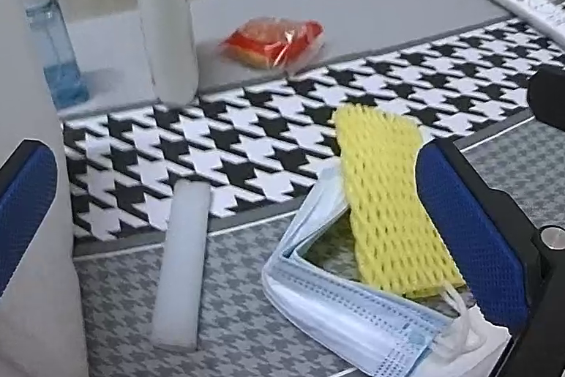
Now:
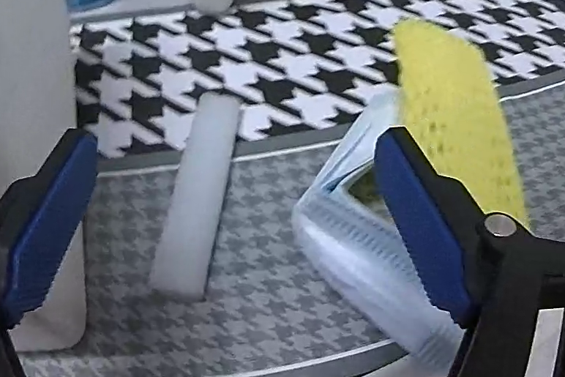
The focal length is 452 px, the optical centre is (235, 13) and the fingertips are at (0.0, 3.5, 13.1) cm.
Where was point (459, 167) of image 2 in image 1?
[398, 225]
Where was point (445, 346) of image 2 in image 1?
[394, 369]
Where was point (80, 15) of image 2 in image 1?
[60, 114]
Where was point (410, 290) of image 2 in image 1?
[365, 327]
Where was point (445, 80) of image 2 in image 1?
[379, 155]
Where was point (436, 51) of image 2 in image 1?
[371, 130]
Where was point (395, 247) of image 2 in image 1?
[346, 295]
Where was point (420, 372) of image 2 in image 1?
out of view
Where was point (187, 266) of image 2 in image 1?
[180, 324]
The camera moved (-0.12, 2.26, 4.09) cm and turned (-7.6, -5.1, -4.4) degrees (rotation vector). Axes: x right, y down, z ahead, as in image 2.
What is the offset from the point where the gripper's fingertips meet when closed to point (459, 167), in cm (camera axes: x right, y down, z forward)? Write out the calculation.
Match in image 1: (398, 225)
Lens distortion: too large to triangulate
Estimated depth ≈ 15.9 cm
Right of the camera ≈ 9.0 cm
Down from the camera ≈ 6.2 cm
Offset = (right, down, depth) − fingertips = (9.0, 6.2, 15.9) − (0.0, 3.5, 13.1) = (9.0, 2.7, 2.8) cm
Would closing now pinch that exact spot? no
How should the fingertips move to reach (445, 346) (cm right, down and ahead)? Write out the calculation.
Match in image 1: (394, 369)
Lens distortion: too large to triangulate
Estimated depth ≈ 11.1 cm
Right of the camera ≈ 7.2 cm
Down from the camera ≈ 11.4 cm
Offset = (right, down, depth) − fingertips = (7.2, 11.4, 11.1) − (0.0, 3.5, 13.1) = (7.2, 7.9, -2.0) cm
Would closing now pinch that exact spot? no
